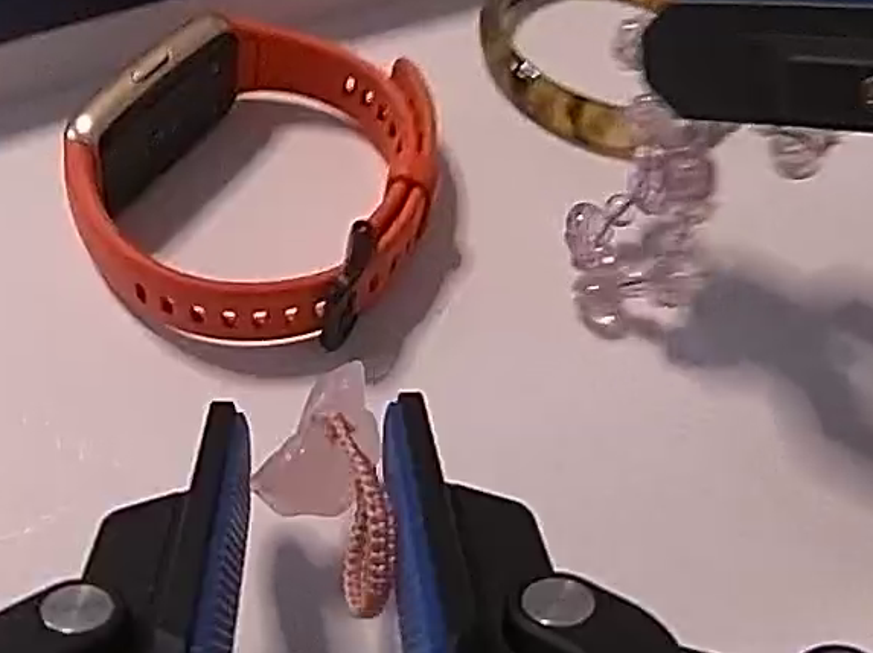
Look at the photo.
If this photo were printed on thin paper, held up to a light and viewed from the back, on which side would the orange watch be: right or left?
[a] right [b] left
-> a
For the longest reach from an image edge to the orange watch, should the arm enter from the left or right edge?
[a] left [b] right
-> b
